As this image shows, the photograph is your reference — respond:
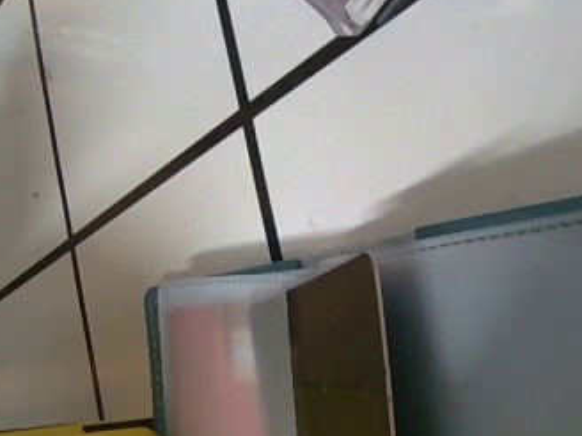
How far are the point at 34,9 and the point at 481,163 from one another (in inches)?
7.57

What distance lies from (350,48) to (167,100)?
0.07 meters

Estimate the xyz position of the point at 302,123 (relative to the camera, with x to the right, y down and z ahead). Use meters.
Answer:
(0.003, -0.019, 0.145)

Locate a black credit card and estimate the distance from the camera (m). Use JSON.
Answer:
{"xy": [345, 385], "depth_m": 0.107}

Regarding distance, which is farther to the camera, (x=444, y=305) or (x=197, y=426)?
(x=197, y=426)

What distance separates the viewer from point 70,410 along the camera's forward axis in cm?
23.8

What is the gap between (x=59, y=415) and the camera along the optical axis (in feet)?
0.81

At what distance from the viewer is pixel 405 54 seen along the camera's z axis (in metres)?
0.12

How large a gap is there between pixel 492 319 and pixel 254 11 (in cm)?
9.4

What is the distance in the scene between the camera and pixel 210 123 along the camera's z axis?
17.1cm

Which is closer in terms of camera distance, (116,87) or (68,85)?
(116,87)

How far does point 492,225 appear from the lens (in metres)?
0.09

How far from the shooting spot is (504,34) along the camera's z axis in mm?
107

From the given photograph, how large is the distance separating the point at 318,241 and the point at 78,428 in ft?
0.29

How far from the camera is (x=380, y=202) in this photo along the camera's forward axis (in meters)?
0.13

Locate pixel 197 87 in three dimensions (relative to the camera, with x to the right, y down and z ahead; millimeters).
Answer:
(-22, -31, 175)

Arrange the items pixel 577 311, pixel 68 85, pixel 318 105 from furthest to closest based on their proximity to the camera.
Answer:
1. pixel 68 85
2. pixel 318 105
3. pixel 577 311

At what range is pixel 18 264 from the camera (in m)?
0.27
